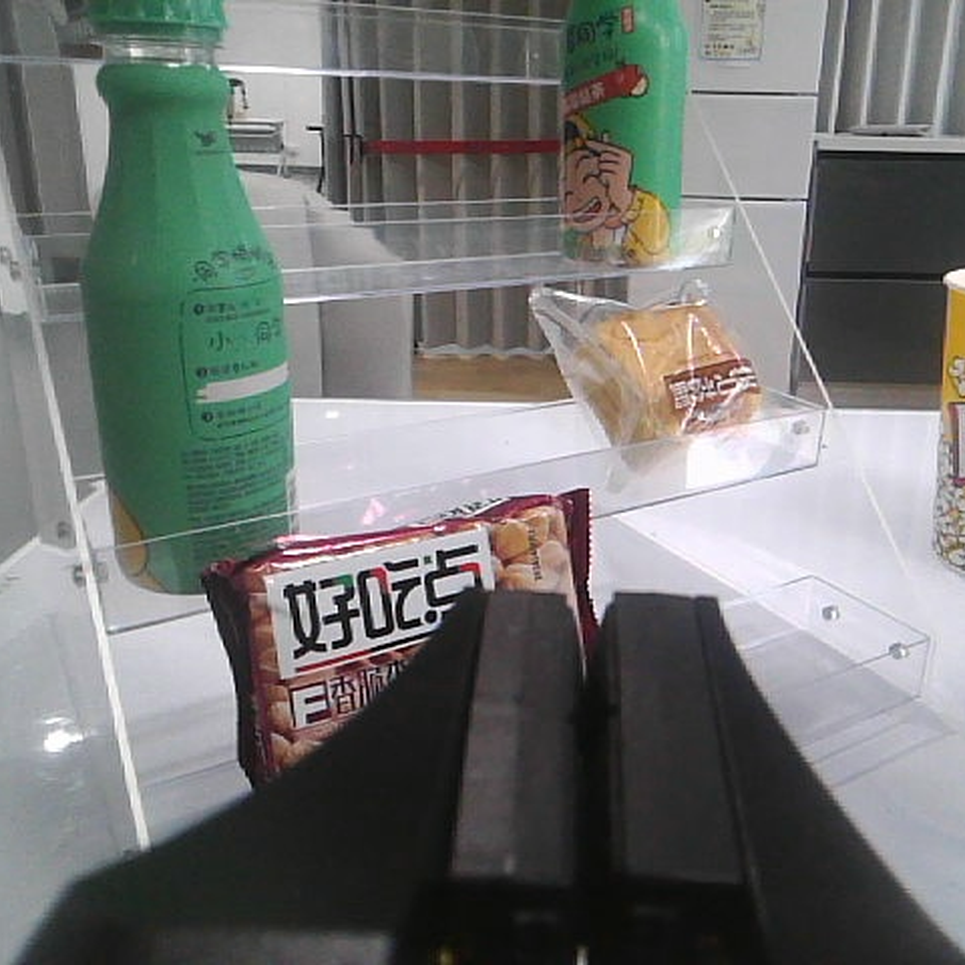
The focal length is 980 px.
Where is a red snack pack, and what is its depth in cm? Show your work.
Pixel: (322, 618)
Endpoints: (234, 674), (588, 539)
Apparent size = sqrt((588 - 234)^2 + (674 - 539)^2) = 379 px
Physical size ≈ 13.8 cm
Depth = focal length * physical size / apparent size = 980 * 13.8 / 379 = 35.7 cm
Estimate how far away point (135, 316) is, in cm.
32.2
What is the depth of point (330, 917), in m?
0.060
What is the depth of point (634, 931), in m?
0.070
